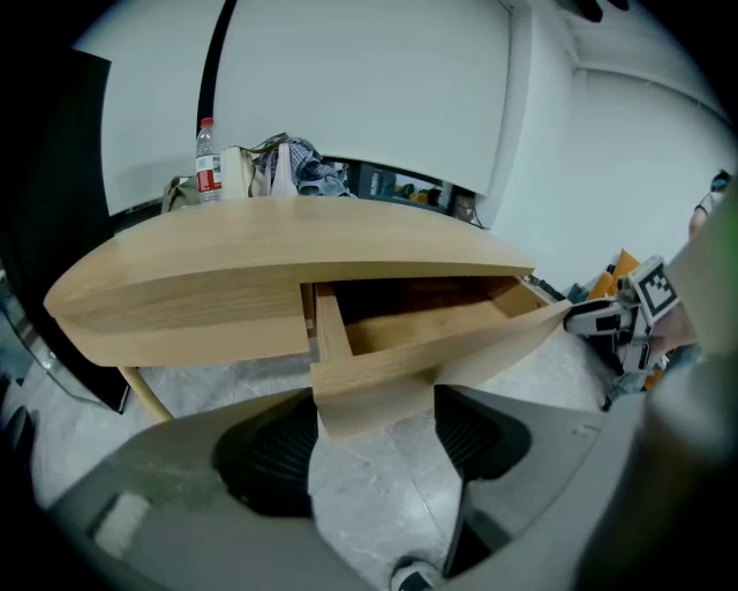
Check: point <394, 262> nearer than 7 inches to camera?
=> yes
How far is point <413, 204> from me, looking through this camera in inches?
=> 43.7 inches
How far away does point <506, 284> sit from the point where this was shot in inches?
=> 10.3 inches
Quick check: how far is point <436, 361> from point <506, 284> in inches?
=> 11.0 inches
